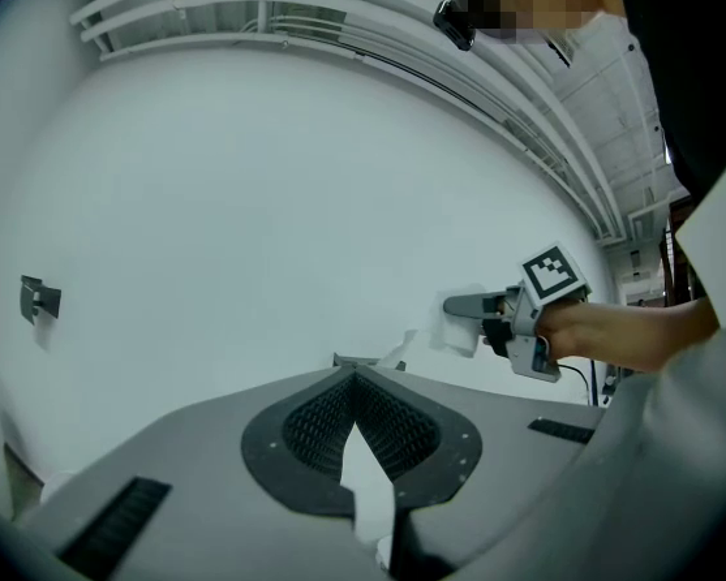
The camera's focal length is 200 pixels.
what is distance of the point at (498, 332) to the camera 26.5 centimetres
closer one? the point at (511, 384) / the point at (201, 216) the point at (201, 216)
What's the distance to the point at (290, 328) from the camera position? 48.6 centimetres
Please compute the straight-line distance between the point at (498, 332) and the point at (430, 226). 53.0 centimetres
